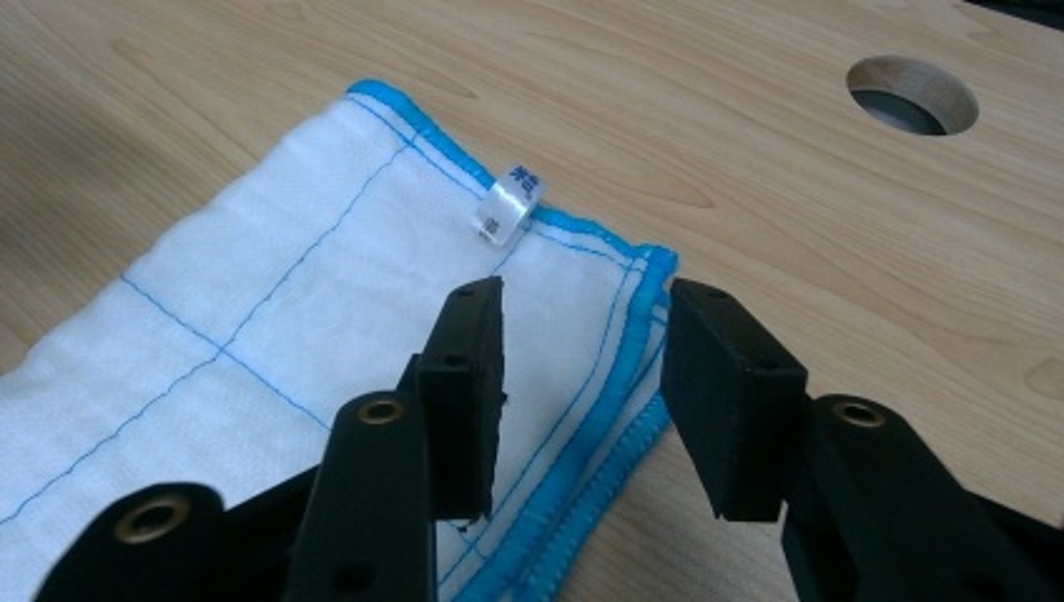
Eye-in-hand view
Camera-to-small white label @ column 508, row 199 range? Roughly is fine.
16 cm
The cloth @ column 277, row 302 to the small white label @ column 508, row 199, how far? Roughly is fine.
7 cm
